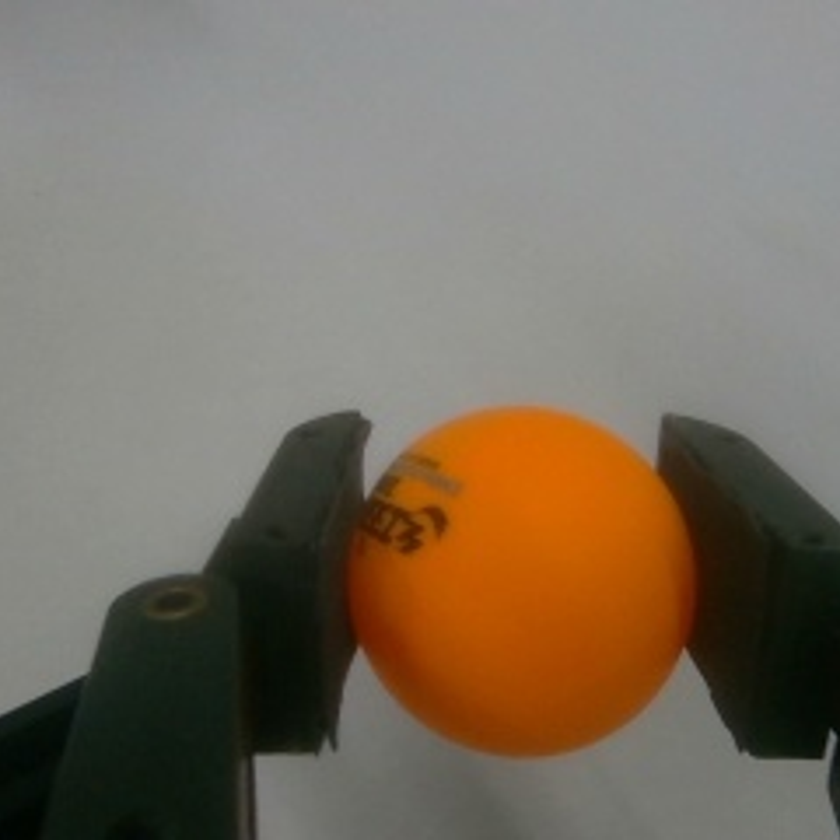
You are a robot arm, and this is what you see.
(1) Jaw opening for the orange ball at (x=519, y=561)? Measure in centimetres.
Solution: 3.7 centimetres
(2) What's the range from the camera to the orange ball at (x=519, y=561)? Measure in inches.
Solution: 2.9 inches
